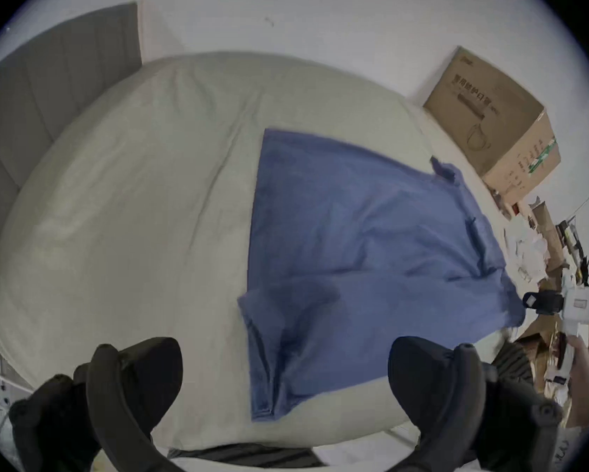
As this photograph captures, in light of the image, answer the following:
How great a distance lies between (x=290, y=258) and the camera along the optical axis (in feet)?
0.692

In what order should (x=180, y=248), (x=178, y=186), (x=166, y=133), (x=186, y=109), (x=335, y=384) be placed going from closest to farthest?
1. (x=335, y=384)
2. (x=180, y=248)
3. (x=178, y=186)
4. (x=166, y=133)
5. (x=186, y=109)

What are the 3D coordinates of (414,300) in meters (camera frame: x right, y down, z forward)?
(0.156, 0.081, 0.221)

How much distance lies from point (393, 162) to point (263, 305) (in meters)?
0.367

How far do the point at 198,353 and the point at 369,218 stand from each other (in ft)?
0.856

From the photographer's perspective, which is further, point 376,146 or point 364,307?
point 376,146

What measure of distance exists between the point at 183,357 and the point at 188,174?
0.722 ft

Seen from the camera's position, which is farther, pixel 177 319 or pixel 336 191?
pixel 336 191

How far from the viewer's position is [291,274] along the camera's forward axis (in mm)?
202

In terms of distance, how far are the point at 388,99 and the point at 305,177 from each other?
0.710 m

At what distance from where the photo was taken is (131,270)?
164 mm

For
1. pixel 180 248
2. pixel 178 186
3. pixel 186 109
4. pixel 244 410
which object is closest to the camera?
pixel 244 410

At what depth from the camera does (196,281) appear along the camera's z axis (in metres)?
0.178

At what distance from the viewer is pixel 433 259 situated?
26.2 cm

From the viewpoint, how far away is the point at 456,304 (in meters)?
0.233

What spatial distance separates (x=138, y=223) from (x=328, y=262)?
229 mm

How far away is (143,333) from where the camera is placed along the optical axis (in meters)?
0.140

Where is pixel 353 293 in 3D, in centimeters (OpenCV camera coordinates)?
(6.4, 6.1, 20.5)

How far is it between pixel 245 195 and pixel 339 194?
0.128 m

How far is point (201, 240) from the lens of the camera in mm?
198

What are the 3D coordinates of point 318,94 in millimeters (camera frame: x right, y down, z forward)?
(68, -388, 460)

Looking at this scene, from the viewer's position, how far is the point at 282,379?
151mm

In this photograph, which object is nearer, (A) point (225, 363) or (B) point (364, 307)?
(A) point (225, 363)
